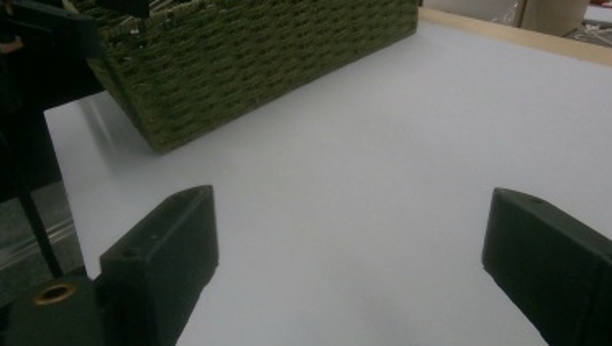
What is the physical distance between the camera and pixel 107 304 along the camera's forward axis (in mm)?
64

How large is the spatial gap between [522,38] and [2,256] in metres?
1.551

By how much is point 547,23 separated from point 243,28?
1.932 m

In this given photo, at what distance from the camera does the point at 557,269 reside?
72 mm

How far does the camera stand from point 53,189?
4.655ft

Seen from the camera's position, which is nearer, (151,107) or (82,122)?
(151,107)

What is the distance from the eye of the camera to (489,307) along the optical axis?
0.194 m

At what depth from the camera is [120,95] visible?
1.184ft

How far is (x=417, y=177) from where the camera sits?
279 mm

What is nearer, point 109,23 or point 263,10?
point 263,10

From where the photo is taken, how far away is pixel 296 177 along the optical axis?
0.300 m

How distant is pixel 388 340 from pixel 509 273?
0.123 metres

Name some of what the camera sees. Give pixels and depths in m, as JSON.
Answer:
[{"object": "basket", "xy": [283, 50], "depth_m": 0.385}]

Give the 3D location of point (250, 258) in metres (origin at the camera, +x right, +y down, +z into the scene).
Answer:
(-0.038, 0.059, 0.246)

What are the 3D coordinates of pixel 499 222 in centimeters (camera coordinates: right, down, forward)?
(5.0, 1.3, 8.9)

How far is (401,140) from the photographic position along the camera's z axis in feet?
1.046

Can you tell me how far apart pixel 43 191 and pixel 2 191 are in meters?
0.178

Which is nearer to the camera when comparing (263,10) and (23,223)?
(263,10)
